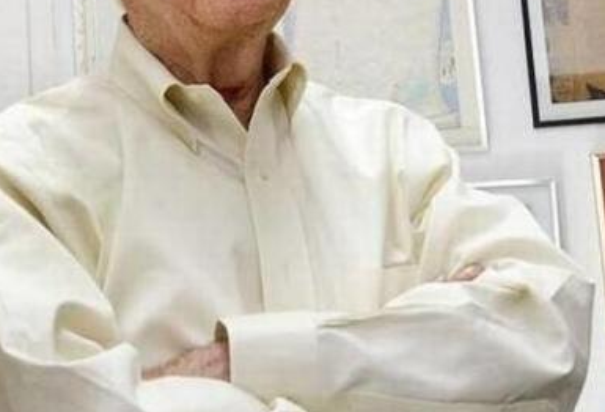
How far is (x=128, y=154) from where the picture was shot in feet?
4.14

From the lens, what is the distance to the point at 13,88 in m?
1.69

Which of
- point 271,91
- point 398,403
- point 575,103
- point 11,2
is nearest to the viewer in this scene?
point 398,403

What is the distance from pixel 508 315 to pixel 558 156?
148 cm

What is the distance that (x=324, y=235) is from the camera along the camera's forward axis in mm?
1306

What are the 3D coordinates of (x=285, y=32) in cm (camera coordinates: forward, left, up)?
(262, 3, 33)

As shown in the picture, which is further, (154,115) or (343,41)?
(343,41)

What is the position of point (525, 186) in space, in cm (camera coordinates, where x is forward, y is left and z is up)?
(255, -41, 4)

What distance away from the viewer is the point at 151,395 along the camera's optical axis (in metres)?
1.05

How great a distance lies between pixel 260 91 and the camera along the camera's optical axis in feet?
4.50

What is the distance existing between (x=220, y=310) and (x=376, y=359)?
18 centimetres

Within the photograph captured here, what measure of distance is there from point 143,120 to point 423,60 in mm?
1377

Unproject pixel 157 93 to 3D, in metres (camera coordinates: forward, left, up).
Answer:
(1.27, 0.14, 0.10)

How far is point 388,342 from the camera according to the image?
3.64 ft

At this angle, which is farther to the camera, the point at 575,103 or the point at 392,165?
the point at 575,103

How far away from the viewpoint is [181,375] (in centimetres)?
112

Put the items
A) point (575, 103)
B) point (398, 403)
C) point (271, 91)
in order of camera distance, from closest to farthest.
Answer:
point (398, 403) < point (271, 91) < point (575, 103)

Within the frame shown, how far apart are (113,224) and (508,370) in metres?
0.37

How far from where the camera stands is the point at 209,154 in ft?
4.26

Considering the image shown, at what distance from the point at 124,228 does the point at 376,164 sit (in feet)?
0.92

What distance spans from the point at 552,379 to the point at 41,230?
439 millimetres

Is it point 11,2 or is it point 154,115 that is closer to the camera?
point 154,115

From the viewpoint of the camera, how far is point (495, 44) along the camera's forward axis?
262cm
